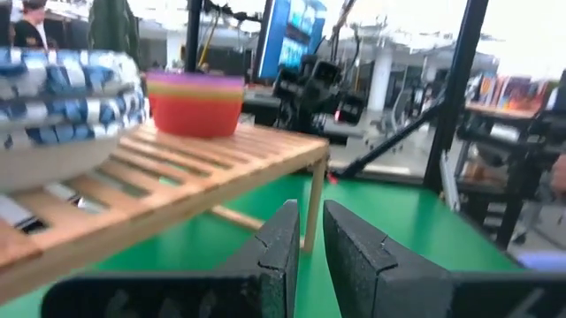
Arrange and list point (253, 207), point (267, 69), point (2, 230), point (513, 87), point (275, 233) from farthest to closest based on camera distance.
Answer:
point (513, 87) → point (267, 69) → point (253, 207) → point (2, 230) → point (275, 233)

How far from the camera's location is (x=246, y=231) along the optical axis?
18.63 inches

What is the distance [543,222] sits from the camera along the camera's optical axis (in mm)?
2709

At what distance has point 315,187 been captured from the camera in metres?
0.404

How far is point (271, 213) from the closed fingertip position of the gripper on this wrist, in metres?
0.444

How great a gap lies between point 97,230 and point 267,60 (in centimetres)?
95.6

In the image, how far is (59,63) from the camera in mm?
146

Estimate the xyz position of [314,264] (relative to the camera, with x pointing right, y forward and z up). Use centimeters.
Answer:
(4.1, 40.8, -14.6)

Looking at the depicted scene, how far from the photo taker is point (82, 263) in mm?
137

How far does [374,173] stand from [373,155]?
65 millimetres

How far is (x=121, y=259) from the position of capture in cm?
37.5

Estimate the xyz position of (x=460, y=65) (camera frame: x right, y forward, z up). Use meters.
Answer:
(0.411, 0.667, 0.227)

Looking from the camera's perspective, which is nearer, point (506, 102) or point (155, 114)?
point (155, 114)

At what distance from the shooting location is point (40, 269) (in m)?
0.121

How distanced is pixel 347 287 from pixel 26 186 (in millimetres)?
191

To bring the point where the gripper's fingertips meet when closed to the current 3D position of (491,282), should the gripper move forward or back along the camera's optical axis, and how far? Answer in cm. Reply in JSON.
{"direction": "back", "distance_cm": 7.5}

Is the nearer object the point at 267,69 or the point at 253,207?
the point at 253,207

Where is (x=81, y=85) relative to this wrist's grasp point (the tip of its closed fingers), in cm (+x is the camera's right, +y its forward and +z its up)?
(-11.9, 4.2, 6.0)

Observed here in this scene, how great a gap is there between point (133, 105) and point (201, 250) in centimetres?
27.3

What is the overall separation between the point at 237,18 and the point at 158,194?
50.90 inches

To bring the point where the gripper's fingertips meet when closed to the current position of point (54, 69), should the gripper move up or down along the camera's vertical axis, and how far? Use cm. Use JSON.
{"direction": "up", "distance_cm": 6.6}

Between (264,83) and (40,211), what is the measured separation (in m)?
0.968

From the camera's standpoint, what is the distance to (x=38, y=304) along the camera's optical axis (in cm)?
29.5

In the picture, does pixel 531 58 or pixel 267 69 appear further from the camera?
pixel 531 58

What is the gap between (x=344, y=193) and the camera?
68.0 centimetres

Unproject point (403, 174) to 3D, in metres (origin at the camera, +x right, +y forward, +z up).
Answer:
(0.339, 0.820, -0.035)

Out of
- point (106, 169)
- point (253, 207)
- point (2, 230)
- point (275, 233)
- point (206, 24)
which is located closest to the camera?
point (275, 233)
